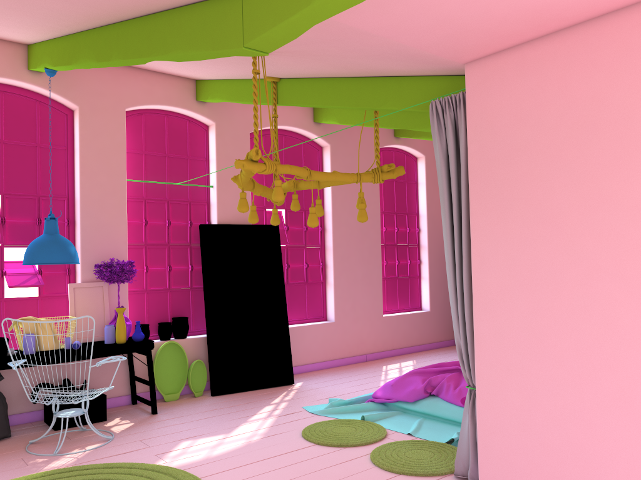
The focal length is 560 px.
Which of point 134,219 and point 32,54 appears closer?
point 32,54

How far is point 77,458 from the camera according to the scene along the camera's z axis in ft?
15.7

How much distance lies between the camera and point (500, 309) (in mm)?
3473

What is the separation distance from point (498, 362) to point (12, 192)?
5.44m

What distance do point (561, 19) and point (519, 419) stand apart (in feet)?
7.60

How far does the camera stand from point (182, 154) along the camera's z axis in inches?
294

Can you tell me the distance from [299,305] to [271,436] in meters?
3.46

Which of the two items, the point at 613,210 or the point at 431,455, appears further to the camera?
the point at 431,455

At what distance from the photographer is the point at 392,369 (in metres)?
8.39

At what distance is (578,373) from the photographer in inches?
122

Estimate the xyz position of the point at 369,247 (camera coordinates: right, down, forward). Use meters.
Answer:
(0.83, 0.01, 9.32)

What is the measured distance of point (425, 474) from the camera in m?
4.20

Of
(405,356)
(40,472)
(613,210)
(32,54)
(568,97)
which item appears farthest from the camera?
(405,356)

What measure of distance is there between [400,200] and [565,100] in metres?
7.04

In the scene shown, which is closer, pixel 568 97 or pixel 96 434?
pixel 568 97

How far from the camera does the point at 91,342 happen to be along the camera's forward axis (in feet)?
20.6

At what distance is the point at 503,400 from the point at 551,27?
2.23 metres

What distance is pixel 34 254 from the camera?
5.37 metres

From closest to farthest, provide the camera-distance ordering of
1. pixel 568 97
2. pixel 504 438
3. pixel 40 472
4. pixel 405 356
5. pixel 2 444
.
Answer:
pixel 568 97 → pixel 504 438 → pixel 40 472 → pixel 2 444 → pixel 405 356

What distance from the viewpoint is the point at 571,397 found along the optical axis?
10.2 feet

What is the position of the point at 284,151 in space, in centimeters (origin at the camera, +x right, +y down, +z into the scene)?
(-55, -146, 855)

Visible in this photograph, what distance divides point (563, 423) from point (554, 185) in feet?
4.47

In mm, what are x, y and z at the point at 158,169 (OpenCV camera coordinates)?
(-2115, -1004, 7257)
